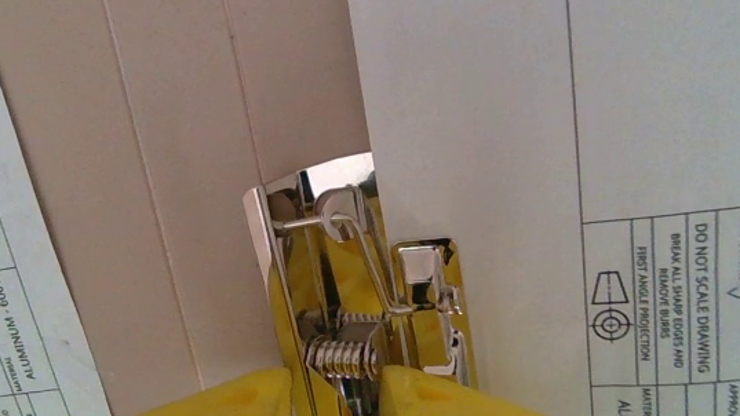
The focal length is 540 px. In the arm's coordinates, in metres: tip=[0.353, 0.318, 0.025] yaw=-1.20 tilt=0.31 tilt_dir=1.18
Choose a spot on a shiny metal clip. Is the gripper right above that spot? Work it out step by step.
Shiny metal clip: pixel (352, 303)
Spot straight below the gripper: (338, 390)
Gap right in the picture ≈ 0.002 m
Gap up in the picture ≈ 0.015 m
Picture right, in the arm's axes = (cos(yaw), sin(yaw)) = (cos(-1.20), sin(-1.20)) = (0.362, -0.932)
Picture up, in the arm's axes = (-sin(yaw), cos(yaw)) = (0.932, 0.362)
Move = gap right × picture right + gap up × picture up = 0.002 × (0.362, -0.932) + 0.015 × (0.932, 0.362) = (0.015, 0.004) m
New position = tip + move = (0.353, 0.318) + (0.015, 0.004) = (0.368, 0.322) m
Length of the move = √(0.015² + 0.004²) = 0.016 m
Lined up (within 0.02 m)? 0.016 < 0.02, so yes
